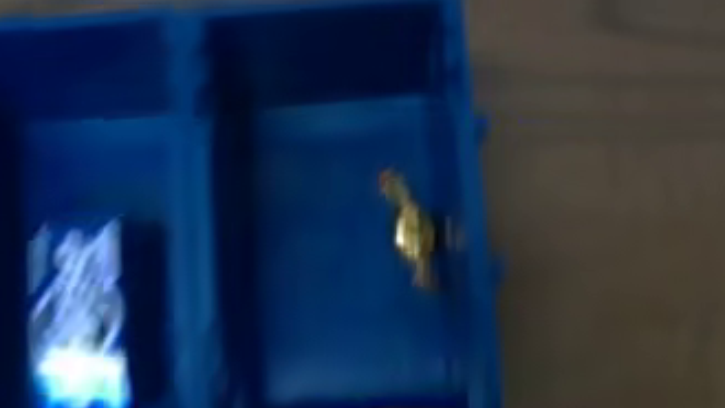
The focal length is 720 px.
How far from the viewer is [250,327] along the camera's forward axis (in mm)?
303

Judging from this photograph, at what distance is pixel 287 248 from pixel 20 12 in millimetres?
171

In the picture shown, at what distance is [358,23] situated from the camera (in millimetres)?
275

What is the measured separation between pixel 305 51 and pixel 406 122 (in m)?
0.065

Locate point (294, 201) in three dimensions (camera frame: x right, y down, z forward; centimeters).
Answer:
(-3.0, 0.0, 32.5)

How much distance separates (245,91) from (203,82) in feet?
0.209

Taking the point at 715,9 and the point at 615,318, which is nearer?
the point at 615,318

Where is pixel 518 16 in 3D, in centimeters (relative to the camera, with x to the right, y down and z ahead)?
(7.6, -9.0, 35.4)

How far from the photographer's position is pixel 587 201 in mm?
330

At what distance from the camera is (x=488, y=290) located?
0.234 metres

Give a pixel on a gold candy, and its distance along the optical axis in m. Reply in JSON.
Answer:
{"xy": [413, 226], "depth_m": 0.316}

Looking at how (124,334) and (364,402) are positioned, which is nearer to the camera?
(124,334)

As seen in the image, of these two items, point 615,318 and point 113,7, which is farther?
point 113,7

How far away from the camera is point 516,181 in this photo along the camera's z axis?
1.091ft

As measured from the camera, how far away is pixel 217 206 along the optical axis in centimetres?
25.2

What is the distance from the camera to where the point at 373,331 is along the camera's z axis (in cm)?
31.0

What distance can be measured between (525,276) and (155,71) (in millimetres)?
179

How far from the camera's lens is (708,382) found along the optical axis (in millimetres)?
309
